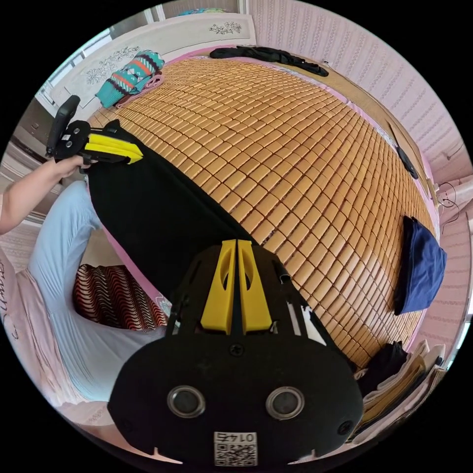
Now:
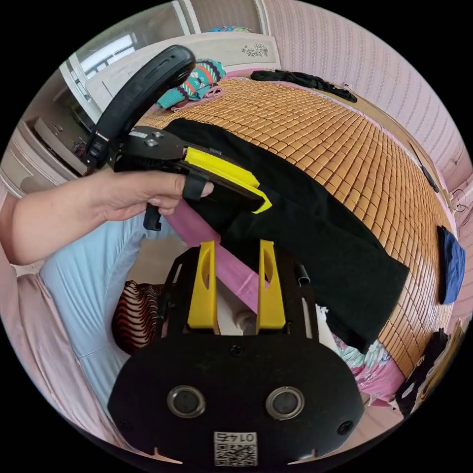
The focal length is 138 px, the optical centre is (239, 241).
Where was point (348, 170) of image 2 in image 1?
[245, 149]
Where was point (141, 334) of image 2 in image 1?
[89, 305]
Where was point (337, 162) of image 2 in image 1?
[233, 143]
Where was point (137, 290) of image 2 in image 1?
[87, 271]
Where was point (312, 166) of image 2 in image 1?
[196, 154]
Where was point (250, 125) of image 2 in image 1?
[161, 118]
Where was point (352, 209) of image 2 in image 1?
[223, 198]
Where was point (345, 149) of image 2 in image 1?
[260, 123]
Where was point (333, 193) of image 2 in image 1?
[206, 182]
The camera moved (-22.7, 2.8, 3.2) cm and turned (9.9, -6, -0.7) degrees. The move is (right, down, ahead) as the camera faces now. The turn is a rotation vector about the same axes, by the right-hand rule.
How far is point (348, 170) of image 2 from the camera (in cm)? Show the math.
In image 1: (245, 149)
Lens distortion: too large to triangulate
Depth by eye ≈ 25.2 cm
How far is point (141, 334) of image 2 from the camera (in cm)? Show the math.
In image 1: (89, 305)
Lens distortion: too large to triangulate
Depth by eye ≈ 22.9 cm
